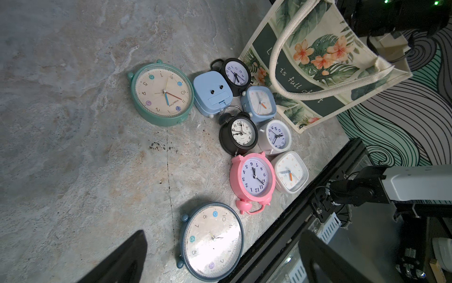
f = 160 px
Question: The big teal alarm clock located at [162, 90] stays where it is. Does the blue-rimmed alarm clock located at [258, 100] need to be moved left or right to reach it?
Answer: left

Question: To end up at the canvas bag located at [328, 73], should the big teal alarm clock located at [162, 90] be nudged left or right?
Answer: right

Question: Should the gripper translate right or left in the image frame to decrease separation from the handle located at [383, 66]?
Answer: right

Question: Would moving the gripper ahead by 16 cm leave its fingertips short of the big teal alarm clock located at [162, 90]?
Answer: yes

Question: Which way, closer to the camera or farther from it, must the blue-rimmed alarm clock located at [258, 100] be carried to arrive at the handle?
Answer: closer

